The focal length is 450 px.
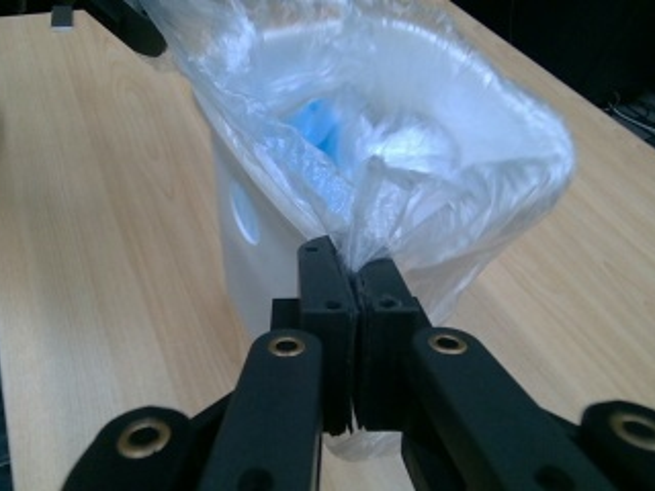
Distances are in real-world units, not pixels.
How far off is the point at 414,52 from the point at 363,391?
17.1cm

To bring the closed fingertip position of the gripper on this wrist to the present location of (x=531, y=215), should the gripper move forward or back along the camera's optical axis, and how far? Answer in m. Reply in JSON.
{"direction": "forward", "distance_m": 0.042}

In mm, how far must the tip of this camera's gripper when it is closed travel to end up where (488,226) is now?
55

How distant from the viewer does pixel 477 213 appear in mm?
136

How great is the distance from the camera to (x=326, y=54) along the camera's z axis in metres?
0.21

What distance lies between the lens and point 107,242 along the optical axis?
29.8 cm

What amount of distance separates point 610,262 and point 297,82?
30.0 cm

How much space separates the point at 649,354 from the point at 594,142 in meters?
0.24

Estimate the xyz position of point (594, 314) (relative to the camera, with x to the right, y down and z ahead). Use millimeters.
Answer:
(191, 49, 329)

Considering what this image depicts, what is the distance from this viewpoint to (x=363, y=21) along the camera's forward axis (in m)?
0.21

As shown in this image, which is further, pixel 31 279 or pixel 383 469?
pixel 31 279

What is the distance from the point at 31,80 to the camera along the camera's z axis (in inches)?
15.47

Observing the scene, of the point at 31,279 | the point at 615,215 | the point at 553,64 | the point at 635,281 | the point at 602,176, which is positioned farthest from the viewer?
the point at 553,64

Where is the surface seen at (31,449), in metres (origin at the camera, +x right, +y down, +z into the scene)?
(-0.149, 0.103, 0.214)

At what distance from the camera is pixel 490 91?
0.19 meters

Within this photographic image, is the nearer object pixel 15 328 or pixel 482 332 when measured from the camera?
pixel 15 328

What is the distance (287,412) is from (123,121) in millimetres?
387

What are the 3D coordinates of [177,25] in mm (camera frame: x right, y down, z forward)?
(-65, -95, 188)

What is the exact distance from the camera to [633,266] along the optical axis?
365 millimetres

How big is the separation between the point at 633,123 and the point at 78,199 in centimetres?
204.5

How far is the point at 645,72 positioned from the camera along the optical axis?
1.77 m

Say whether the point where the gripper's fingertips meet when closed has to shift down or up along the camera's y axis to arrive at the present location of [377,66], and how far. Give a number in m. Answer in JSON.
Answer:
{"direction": "up", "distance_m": 0.090}

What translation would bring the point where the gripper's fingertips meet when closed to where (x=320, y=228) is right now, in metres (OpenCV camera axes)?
(-0.004, -0.011, 0.012)

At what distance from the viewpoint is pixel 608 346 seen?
12.33 inches

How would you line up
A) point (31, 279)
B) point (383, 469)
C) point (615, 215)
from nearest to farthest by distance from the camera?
point (383, 469)
point (31, 279)
point (615, 215)

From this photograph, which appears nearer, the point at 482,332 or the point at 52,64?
the point at 482,332

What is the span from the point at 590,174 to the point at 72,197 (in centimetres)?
45.3
